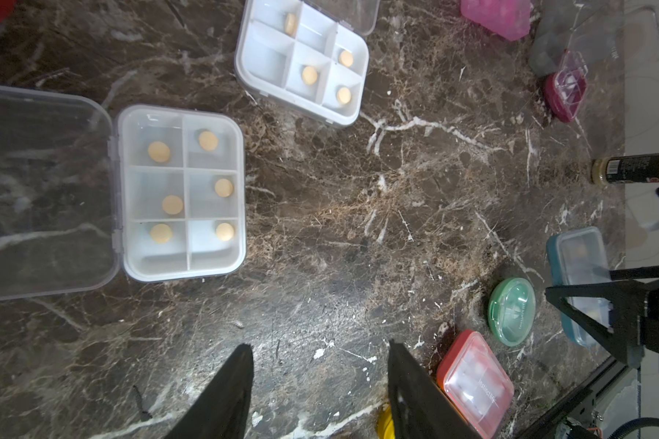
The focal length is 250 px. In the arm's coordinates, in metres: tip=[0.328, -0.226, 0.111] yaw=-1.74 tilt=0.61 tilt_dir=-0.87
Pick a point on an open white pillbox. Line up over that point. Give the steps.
Open white pillbox: at (183, 194)
Going straight down, the gripper lands at: (265, 290)
Gap right in the image ≈ -0.053 m
Gap up in the image ≈ 0.065 m
Image right, in the arm's axes = (cos(yaw), sin(yaw)) = (cos(-1.74), sin(-1.74)) = (-0.168, -0.986)
Image up, in the arm's axes = (-sin(yaw), cos(yaw)) = (0.986, -0.168)
Move = gap right × image right + gap up × image up = -0.053 × (-0.168, -0.986) + 0.065 × (0.986, -0.168) = (0.073, 0.041) m
Goal = tip + move = (0.328, -0.226) + (0.073, 0.041) = (0.401, -0.185) m
Length of the move = √(0.073² + 0.041²) = 0.084 m
Lined up before moving (within 0.02 m)? 0.084 ≥ 0.02, so no
